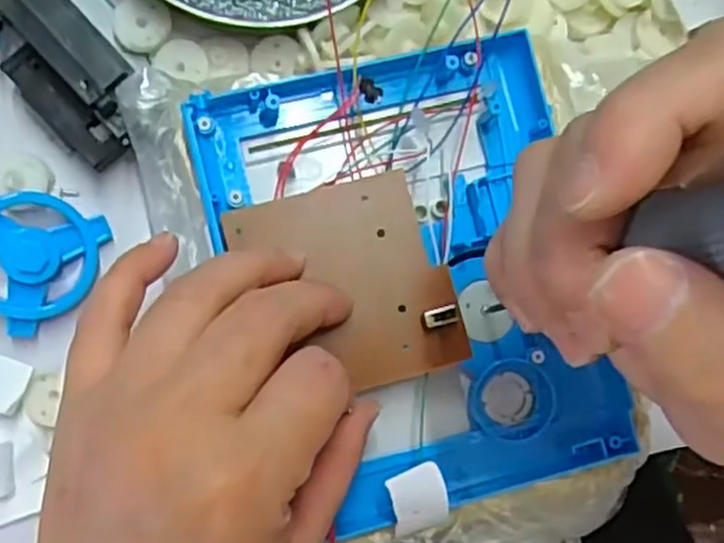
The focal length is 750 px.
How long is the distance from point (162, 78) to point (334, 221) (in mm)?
85

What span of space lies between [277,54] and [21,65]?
0.099 meters

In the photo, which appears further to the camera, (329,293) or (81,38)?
(81,38)

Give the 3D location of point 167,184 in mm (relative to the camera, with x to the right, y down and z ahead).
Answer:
(-72, -32, 277)

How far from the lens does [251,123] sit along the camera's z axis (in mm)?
280

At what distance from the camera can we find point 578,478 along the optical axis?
0.915ft

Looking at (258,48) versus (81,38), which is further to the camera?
(258,48)

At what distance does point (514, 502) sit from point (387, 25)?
7.53 inches

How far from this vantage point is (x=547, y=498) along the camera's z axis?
277mm

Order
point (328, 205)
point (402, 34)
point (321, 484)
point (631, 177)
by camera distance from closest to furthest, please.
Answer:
point (631, 177) → point (321, 484) → point (328, 205) → point (402, 34)

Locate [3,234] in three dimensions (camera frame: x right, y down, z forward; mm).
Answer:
(-135, -14, 280)

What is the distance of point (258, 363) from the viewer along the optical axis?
0.682 ft

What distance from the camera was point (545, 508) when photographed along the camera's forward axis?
27.4 centimetres

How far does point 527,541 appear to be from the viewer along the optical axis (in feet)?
0.904

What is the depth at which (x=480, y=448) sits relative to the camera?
0.922ft

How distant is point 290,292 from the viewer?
0.230 m

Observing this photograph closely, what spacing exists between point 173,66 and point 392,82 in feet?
0.306

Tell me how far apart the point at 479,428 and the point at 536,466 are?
2.5 centimetres

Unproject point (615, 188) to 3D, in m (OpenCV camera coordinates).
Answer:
(0.046, -0.015, 0.138)

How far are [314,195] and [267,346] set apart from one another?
0.077 meters

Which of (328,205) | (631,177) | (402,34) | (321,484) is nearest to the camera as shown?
(631,177)

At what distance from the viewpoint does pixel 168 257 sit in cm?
24.5

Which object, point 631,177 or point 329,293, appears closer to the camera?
point 631,177
